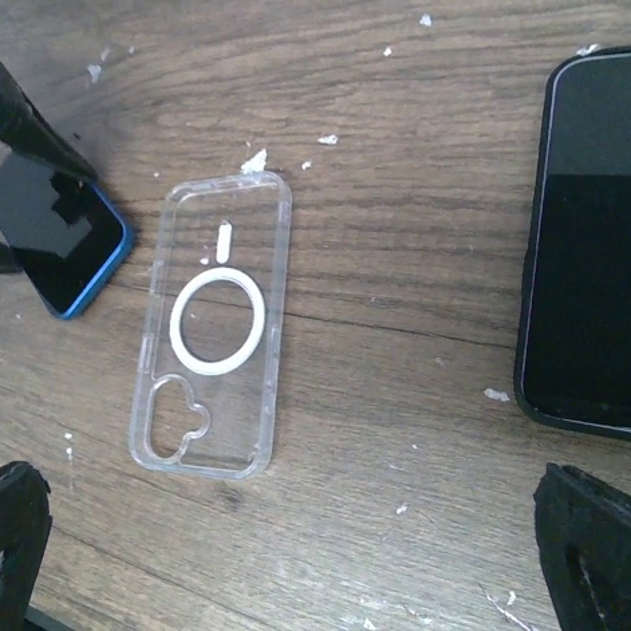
How far off is the phone case at pixel 227,225 from whoever took this picture?
(A) 42 cm (B) 28 cm (C) 19 cm (D) 13 cm
Answer: B
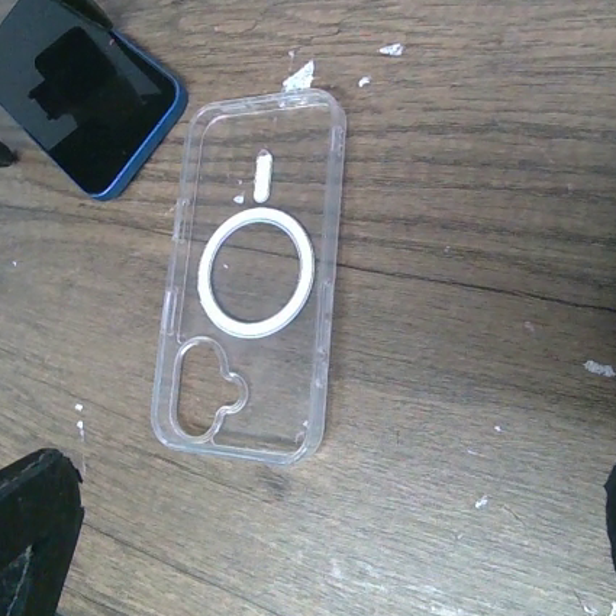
How far off is the phone case at pixel 257,212 from whoever took this picture?
(A) 49 cm (B) 25 cm
Answer: B
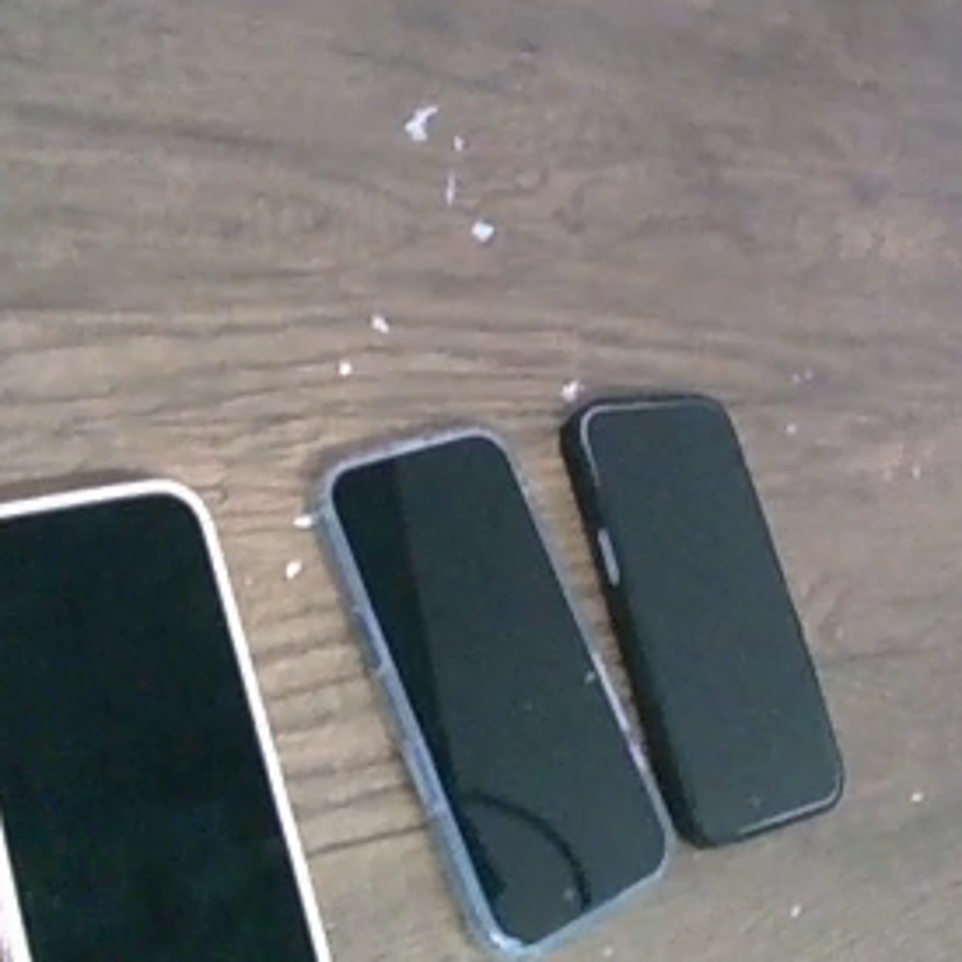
How far off is the black phone at pixel 729,694 from whoever took this picture?
(A) 86 cm (B) 46 cm
Answer: B
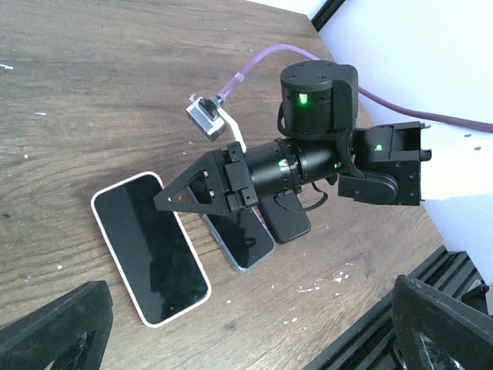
How far off is the phone at pixel 166,281 from whoever took this picture?
(A) 31 cm (B) 11 cm (C) 6 cm (D) 18 cm
Answer: A
